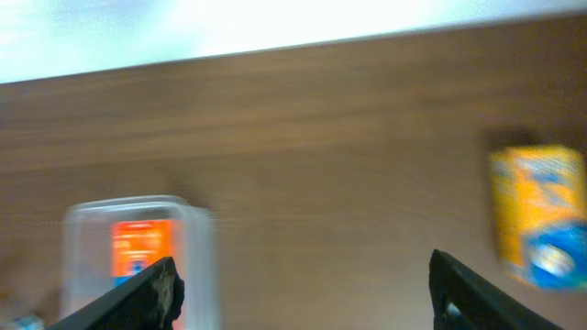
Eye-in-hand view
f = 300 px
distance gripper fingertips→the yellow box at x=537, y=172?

34.7 cm

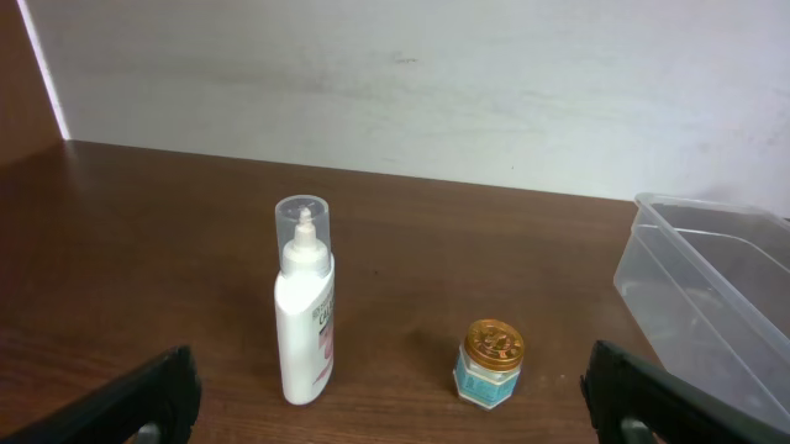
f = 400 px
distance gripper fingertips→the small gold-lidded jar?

19.0 cm

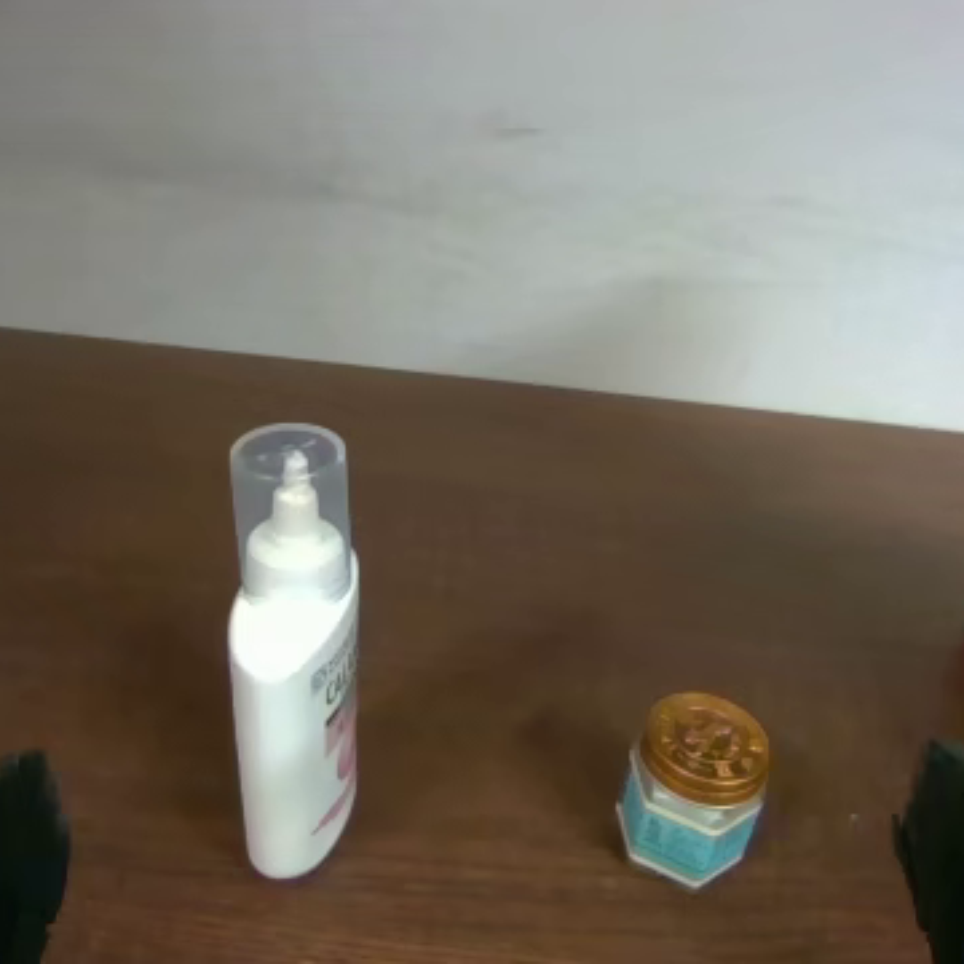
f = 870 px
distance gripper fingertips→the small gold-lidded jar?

18.9 cm

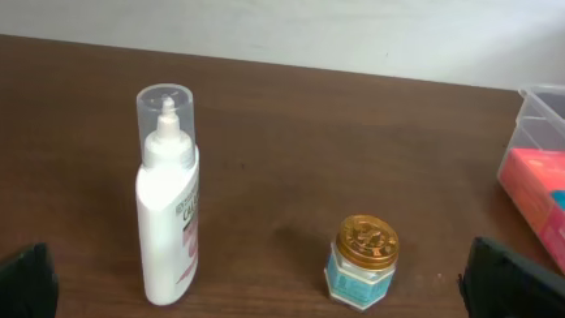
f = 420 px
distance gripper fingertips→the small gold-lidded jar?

18.9 cm

